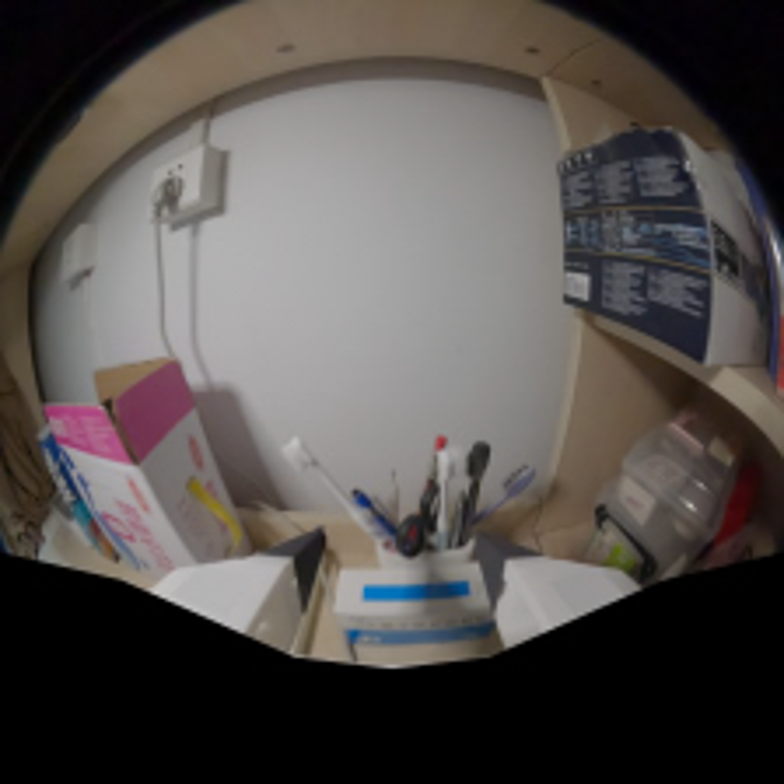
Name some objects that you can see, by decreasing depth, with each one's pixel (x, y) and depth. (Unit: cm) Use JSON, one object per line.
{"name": "white pen holder", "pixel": [432, 558], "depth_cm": 23.9}
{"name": "red pen", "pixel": [428, 502], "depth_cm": 22.9}
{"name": "blue pen", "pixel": [362, 502], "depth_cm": 22.2}
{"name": "white power outlet", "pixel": [194, 197], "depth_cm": 22.1}
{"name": "white and blue box", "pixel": [442, 600], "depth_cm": 20.7}
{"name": "white toothbrush", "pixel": [446, 463], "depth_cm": 19.9}
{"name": "white toothbrush", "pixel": [299, 456], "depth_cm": 19.8}

